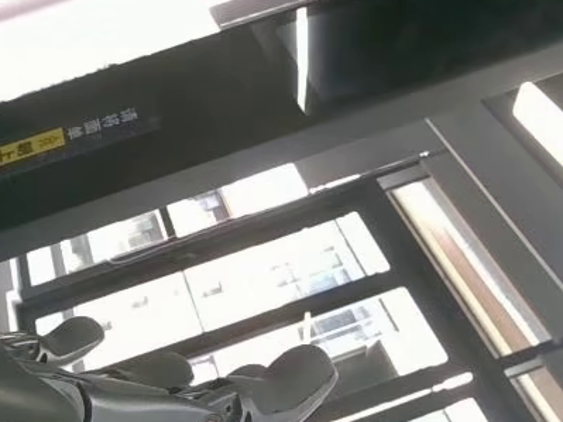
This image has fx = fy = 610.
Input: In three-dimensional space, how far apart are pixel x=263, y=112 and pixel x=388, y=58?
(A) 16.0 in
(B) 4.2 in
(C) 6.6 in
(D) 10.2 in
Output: (B) 4.2 in
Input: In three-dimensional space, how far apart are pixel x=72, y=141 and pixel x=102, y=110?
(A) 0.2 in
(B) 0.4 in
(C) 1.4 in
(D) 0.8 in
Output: (C) 1.4 in
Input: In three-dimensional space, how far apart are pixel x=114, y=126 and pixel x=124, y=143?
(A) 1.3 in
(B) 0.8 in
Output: (B) 0.8 in
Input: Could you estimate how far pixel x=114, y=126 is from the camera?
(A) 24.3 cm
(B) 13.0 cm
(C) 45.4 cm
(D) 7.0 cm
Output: (C) 45.4 cm
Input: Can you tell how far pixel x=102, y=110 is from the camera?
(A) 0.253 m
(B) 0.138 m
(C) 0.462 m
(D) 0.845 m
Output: (C) 0.462 m
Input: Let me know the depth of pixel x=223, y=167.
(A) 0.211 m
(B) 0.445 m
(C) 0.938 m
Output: (B) 0.445 m
